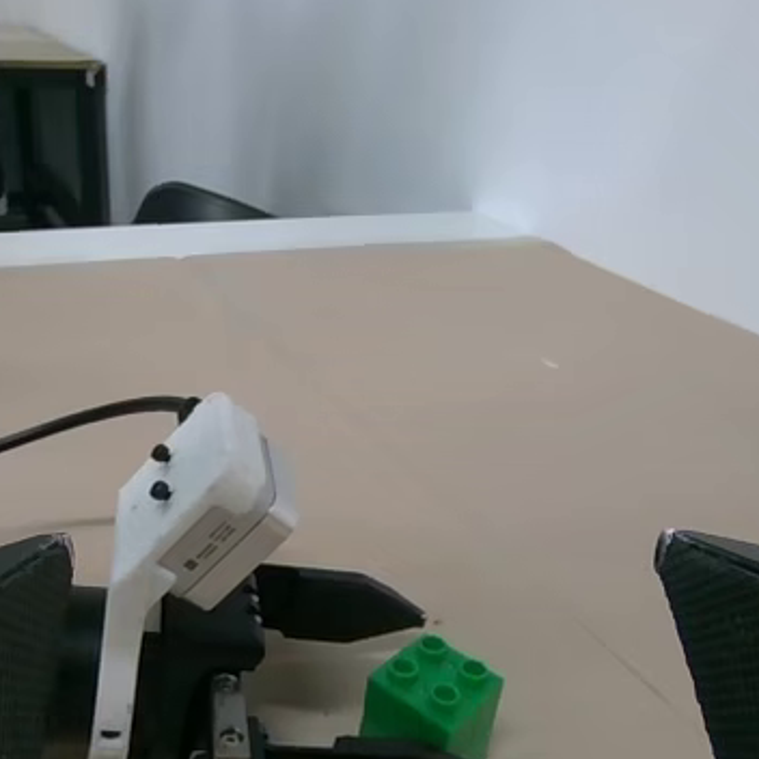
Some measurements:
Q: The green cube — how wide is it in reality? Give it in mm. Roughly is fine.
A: 40 millimeters.
